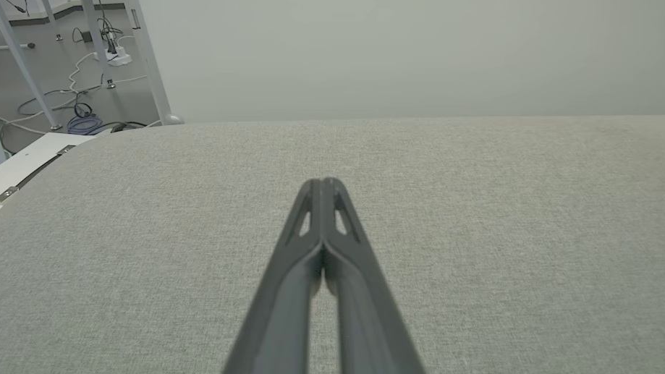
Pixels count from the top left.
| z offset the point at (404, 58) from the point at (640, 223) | 13.3 inches. |
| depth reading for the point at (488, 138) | 16.5 inches. |
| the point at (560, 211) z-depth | 12.3 inches. |
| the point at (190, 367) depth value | 8.6 inches. |
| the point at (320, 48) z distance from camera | 24.9 inches. |
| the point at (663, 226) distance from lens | 11.9 inches. |
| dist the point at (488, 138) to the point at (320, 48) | 13.9 inches. |
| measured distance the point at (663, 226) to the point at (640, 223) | 0.7 inches. |
